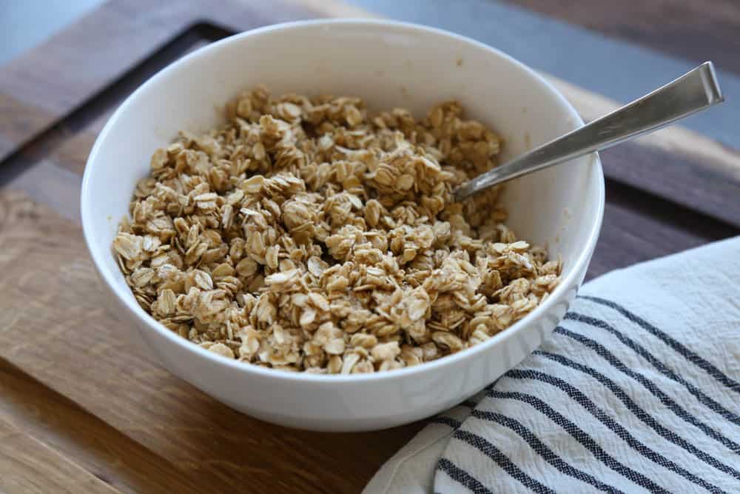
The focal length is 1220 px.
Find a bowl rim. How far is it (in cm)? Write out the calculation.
Position in the image: (328, 378)
Opposite edges: (84, 222), (602, 211)
Span in pixels = √((602 − 84)² + (222 − 211)²) = 518 px
True span ≈ 18.2 cm
Depth = focal length × true span ÷ span in pixels = 1220 × 18.2 ÷ 518 = 42.9 cm
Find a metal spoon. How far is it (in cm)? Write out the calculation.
Position in the image: (612, 128)
Opposite edges: (454, 195), (716, 81)
Span in pixels = √((716 − 454)² + (195 − 81)²) = 286 px
True span ≈ 10.4 cm
Depth = focal length × true span ÷ span in pixels = 1220 × 10.4 ÷ 286 = 44.4 cm
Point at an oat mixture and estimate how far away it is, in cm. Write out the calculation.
Position in the image: (328, 236)
Opposite edges: (120, 225), (561, 266)
Span in pixels = √((561 − 120)² + (266 − 225)²) = 443 px
True span ≈ 17.0 cm
Depth = focal length × true span ÷ span in pixels = 1220 × 17.0 ÷ 443 = 46.8 cm
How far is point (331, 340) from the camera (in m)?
0.42
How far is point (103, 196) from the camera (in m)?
0.47
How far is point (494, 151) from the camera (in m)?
0.51
